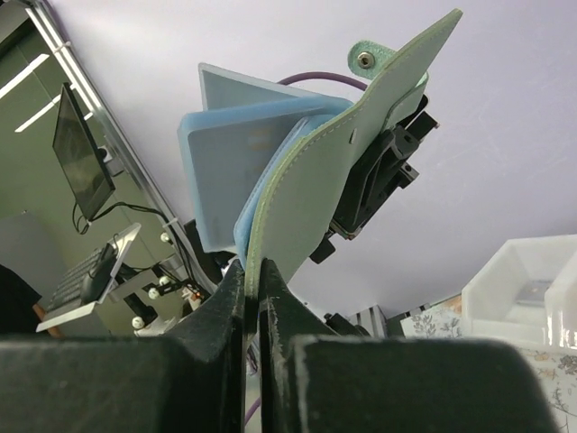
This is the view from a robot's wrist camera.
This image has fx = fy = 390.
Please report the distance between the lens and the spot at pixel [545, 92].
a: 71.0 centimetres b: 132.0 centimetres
a
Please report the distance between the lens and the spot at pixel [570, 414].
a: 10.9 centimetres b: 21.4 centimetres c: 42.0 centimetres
c
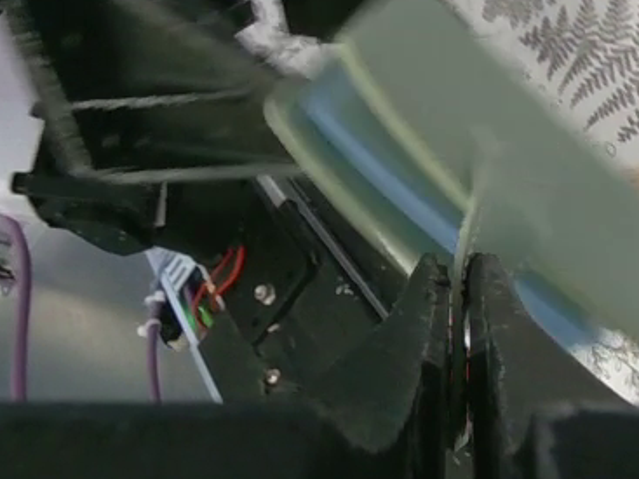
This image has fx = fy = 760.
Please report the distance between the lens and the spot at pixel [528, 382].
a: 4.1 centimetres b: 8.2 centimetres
b
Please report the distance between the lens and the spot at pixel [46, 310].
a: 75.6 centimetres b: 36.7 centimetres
a
